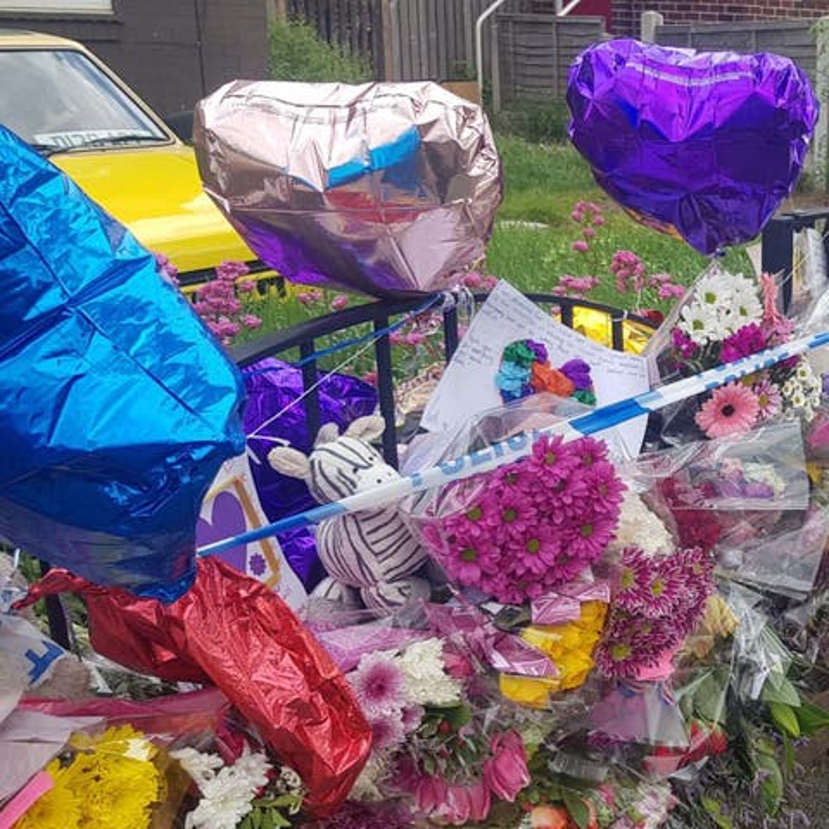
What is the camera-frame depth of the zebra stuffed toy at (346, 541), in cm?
204.5
